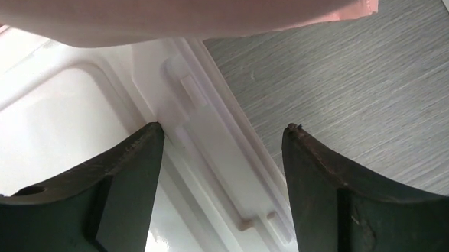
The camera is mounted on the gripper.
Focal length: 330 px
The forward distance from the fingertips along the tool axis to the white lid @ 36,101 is 2.4 cm.
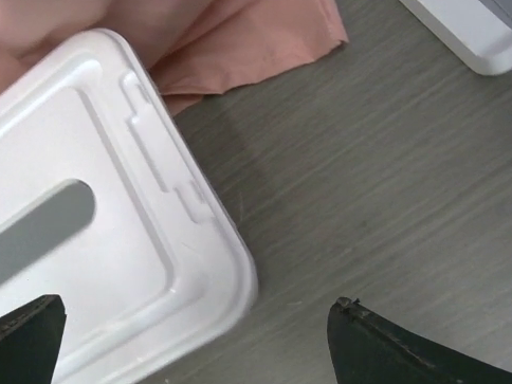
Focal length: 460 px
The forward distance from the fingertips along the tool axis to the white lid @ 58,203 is 12.3 cm.
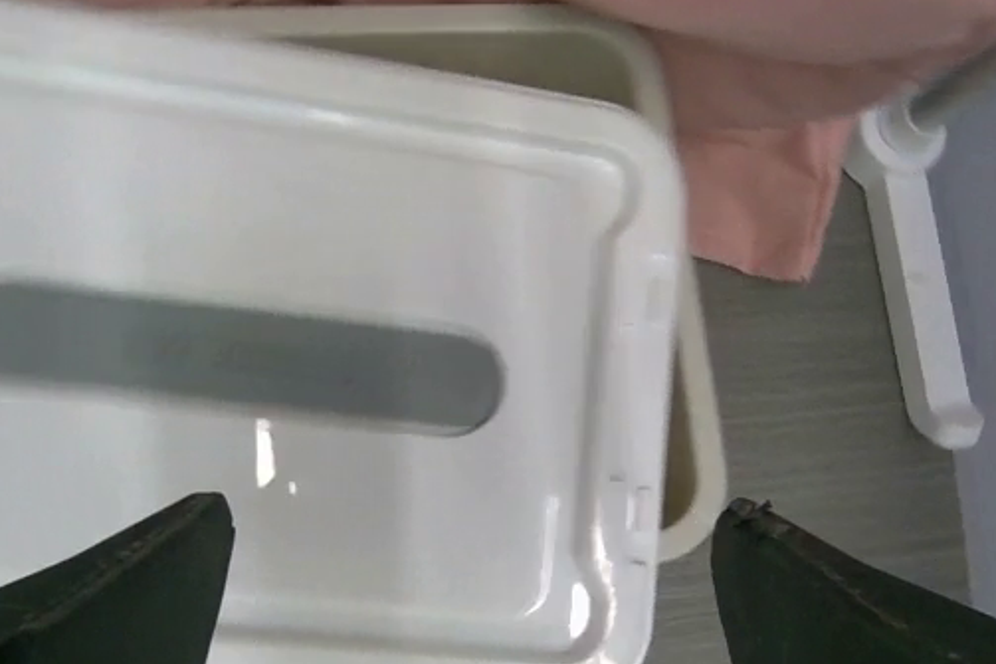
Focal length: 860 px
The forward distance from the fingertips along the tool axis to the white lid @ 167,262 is 13.4 cm.
